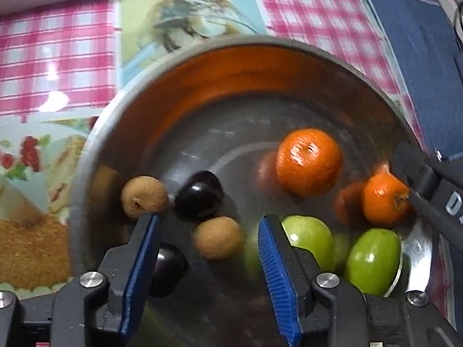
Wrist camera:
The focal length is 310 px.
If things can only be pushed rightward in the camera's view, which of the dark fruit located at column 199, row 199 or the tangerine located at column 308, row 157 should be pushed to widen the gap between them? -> the tangerine
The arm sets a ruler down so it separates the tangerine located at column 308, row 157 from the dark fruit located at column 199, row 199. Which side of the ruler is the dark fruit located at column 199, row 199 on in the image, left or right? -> left
